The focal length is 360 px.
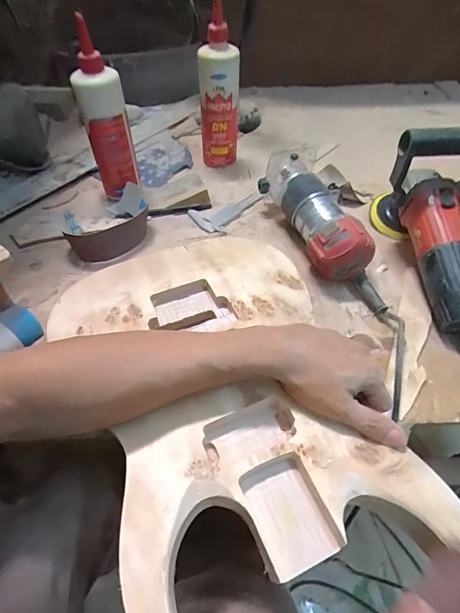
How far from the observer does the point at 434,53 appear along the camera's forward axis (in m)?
1.163

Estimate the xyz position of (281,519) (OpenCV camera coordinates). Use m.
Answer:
(0.042, 0.173, 0.288)

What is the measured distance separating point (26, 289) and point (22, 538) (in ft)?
1.049

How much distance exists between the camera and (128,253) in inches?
21.06

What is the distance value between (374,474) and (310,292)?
9.90 inches

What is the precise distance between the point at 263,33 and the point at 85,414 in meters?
0.794

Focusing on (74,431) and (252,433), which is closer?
(74,431)

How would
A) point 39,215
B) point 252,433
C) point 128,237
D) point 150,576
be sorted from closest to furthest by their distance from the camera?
point 150,576
point 252,433
point 128,237
point 39,215

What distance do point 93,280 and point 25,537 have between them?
34.2cm

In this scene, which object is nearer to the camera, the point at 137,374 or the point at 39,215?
the point at 137,374

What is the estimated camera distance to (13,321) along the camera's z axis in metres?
0.368

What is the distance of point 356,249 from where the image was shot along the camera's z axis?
450 millimetres

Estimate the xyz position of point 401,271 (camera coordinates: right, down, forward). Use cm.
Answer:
(24.7, -5.0, 52.2)

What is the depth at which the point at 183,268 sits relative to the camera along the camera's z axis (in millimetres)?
445

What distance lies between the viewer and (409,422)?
1.237ft

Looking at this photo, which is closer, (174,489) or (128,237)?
(174,489)

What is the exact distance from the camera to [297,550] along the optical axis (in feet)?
0.896

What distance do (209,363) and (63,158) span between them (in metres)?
0.574

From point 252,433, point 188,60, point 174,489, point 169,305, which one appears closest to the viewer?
point 174,489

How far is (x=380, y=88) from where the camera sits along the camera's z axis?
92.3cm

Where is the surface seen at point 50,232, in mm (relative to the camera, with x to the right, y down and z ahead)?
(-266, -108, 525)

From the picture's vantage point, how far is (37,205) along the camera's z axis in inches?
23.25

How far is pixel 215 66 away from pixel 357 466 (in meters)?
0.570
